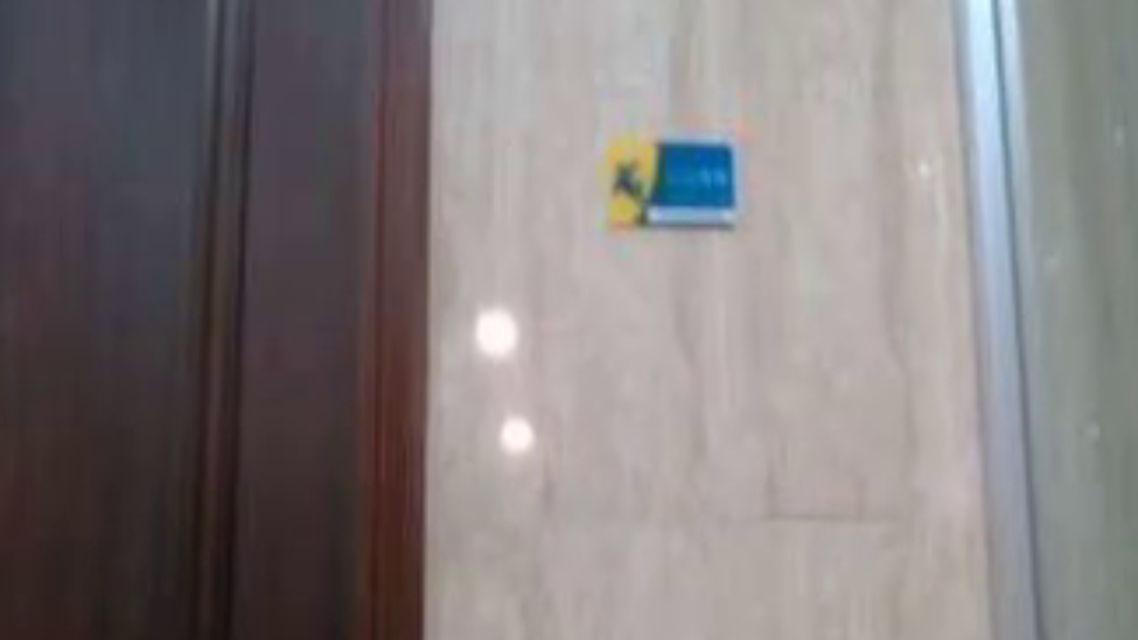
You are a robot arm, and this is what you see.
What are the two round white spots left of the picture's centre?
Reflections of lights
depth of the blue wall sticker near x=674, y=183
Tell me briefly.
I'd estimate 1.049 m.
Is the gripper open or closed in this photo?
No gripper is visible
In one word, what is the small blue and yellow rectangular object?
Sign
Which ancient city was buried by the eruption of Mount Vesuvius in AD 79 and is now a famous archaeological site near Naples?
The city was Pompeii.
